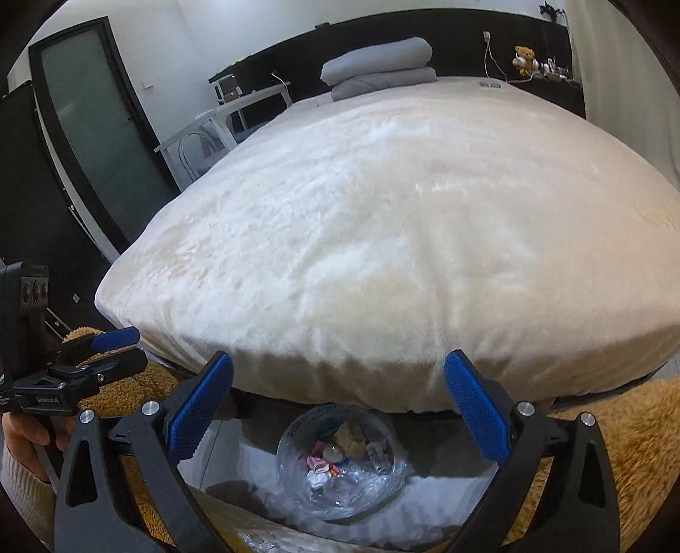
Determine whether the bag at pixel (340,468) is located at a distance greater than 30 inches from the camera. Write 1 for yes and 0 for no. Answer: 0
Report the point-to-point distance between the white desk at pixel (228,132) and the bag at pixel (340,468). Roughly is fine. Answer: 59 inches
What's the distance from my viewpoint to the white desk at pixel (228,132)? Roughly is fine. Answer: 45 inches
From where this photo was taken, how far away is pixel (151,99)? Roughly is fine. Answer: 45 inches
